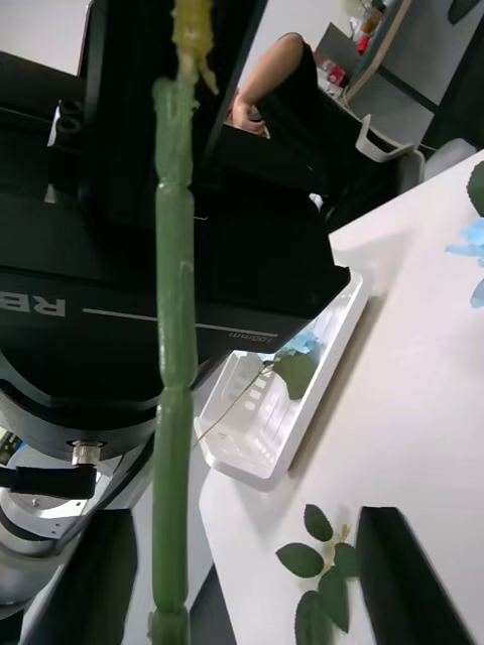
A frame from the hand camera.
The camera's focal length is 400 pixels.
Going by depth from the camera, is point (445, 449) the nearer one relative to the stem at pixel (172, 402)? no
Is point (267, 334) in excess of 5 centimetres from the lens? yes
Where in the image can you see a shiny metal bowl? not visible
